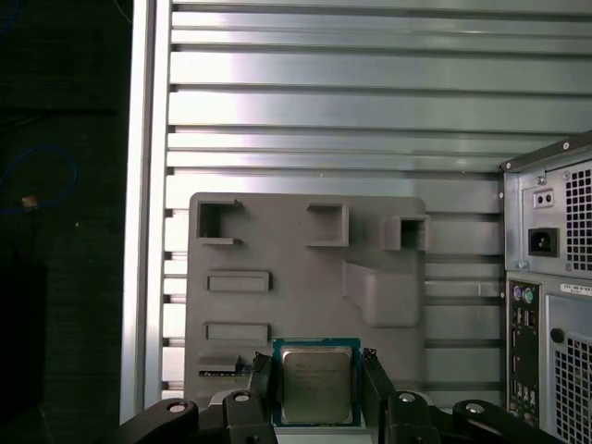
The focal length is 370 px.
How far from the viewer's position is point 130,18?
120.1cm

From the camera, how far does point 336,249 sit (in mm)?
337

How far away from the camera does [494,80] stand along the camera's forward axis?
35.4 centimetres

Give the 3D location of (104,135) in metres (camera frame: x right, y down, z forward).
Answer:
(-0.631, -0.300, 1.196)

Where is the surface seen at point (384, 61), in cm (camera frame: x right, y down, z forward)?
(8.6, -16.0, 35.3)

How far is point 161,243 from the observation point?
1.118ft

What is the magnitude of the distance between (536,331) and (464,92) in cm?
22.7

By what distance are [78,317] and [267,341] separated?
108.7 centimetres

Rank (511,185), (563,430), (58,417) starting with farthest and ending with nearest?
(58,417)
(511,185)
(563,430)

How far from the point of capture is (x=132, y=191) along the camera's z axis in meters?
0.34

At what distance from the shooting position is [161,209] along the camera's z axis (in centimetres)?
34.2

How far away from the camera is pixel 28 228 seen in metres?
1.18

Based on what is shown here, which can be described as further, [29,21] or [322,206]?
[29,21]

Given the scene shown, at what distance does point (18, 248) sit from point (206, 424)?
4.520 feet

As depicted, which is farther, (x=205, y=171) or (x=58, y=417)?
(x=58, y=417)

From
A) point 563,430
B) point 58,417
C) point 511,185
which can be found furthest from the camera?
point 58,417

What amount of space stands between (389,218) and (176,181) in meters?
0.20

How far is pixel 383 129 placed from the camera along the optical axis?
0.35 metres

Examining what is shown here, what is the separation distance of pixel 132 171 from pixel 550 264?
37.6cm

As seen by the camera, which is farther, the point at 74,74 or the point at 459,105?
the point at 74,74

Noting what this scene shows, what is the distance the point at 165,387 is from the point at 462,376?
278mm

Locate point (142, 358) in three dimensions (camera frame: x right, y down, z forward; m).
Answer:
(-0.143, 0.123, 0.338)

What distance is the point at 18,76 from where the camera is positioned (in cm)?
118.6
